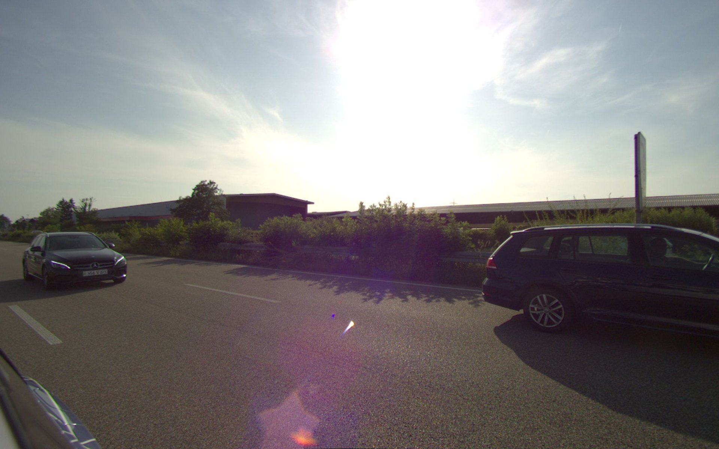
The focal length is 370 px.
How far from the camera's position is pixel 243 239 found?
57.3 feet

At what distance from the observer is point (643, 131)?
8093 millimetres

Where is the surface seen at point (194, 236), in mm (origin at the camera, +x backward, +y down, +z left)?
(-18910, 664, 8045)

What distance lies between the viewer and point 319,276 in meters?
11.4

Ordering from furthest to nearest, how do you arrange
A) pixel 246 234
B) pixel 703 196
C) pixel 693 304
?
pixel 703 196 → pixel 246 234 → pixel 693 304

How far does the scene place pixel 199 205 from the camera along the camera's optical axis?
63197mm

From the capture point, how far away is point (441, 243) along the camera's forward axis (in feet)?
34.9

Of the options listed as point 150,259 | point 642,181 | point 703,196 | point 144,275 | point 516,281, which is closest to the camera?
point 516,281

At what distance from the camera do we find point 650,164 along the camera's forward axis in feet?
27.0

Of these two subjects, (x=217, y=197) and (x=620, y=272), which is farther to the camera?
(x=217, y=197)

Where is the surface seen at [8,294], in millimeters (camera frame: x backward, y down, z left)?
(-9010, 1679, 8333)

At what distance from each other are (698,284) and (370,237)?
8454 millimetres

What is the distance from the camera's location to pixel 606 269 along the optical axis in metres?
4.74

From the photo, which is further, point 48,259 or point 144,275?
point 144,275

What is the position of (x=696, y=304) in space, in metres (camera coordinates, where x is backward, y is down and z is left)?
(-4.15, 0.88, -3.80)

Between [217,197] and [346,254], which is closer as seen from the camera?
[346,254]

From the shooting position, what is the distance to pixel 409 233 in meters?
11.3

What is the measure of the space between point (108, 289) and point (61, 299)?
1333 millimetres

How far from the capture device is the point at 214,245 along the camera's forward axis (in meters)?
19.1

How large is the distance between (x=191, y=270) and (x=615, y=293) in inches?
514

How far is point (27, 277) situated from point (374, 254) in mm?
10072

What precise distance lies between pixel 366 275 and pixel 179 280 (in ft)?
18.2

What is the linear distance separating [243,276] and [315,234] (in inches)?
129
